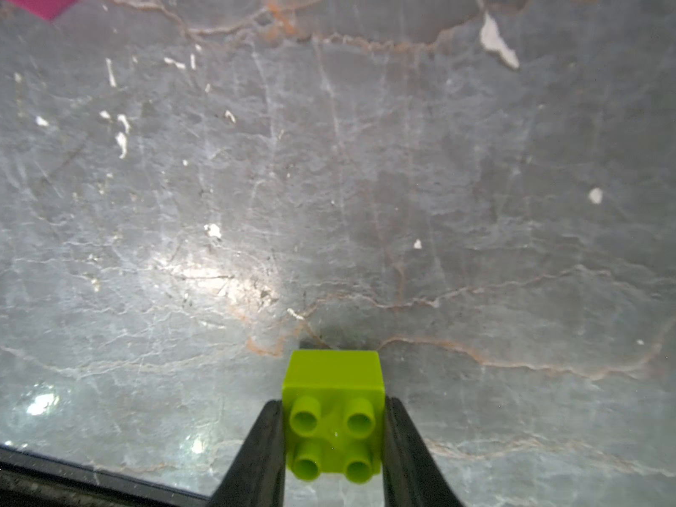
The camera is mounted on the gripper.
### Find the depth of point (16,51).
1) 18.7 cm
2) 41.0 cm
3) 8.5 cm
3) 8.5 cm

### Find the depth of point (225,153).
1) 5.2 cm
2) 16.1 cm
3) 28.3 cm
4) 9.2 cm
4) 9.2 cm

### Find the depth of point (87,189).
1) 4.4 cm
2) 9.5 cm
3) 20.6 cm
2) 9.5 cm

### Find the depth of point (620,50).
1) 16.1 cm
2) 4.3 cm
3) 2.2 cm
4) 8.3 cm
4) 8.3 cm

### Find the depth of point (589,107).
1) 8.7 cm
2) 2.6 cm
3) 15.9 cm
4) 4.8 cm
1) 8.7 cm

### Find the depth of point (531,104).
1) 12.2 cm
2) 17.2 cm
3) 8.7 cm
3) 8.7 cm

